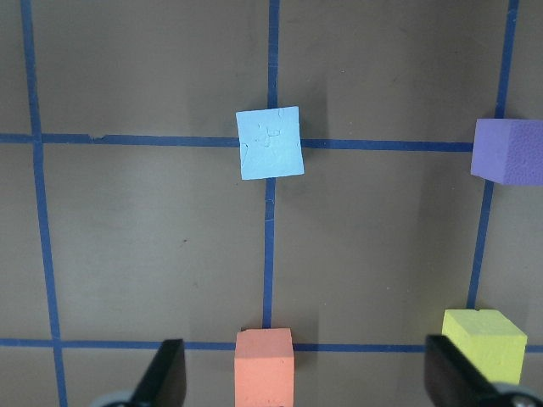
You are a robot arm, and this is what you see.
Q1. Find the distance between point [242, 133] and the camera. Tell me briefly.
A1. Close to 0.353 metres.

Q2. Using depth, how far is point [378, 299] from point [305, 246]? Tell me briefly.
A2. Approximately 0.108 metres.

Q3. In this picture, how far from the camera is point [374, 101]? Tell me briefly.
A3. Around 0.406 metres.

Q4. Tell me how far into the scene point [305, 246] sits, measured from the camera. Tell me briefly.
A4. It's 0.439 metres away.

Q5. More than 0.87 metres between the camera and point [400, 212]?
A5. No.

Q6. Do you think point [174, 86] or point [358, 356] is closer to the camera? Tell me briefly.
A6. Point [174, 86] is closer.

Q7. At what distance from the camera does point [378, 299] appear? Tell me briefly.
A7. Depth: 0.454 metres.

